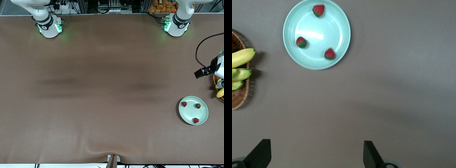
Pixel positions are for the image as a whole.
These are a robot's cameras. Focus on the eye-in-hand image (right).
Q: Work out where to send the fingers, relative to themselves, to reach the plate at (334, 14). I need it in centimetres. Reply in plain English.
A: Looks like 3.0 cm right, 25.2 cm up and 31.1 cm forward.
